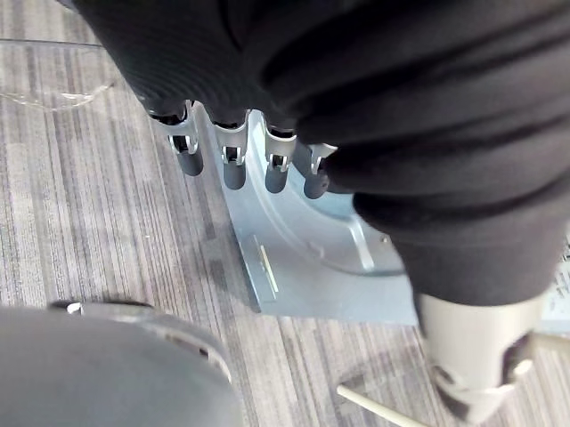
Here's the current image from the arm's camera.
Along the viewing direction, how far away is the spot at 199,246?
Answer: 62.9 centimeters
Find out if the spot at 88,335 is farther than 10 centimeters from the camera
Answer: Yes
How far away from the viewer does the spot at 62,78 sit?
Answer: 60.5 centimeters
